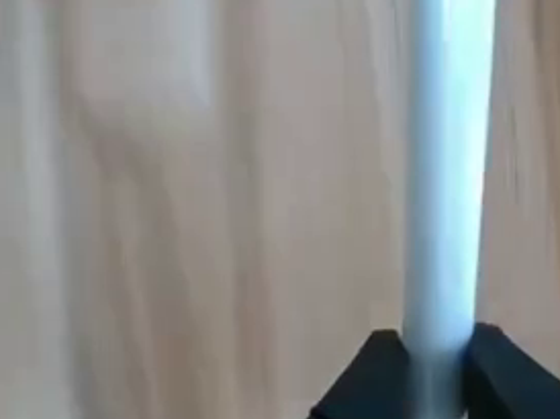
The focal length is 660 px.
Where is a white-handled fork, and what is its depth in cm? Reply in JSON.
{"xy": [446, 121], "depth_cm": 8.9}
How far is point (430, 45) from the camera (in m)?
0.086
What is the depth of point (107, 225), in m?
0.176
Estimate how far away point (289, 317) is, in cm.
17.5
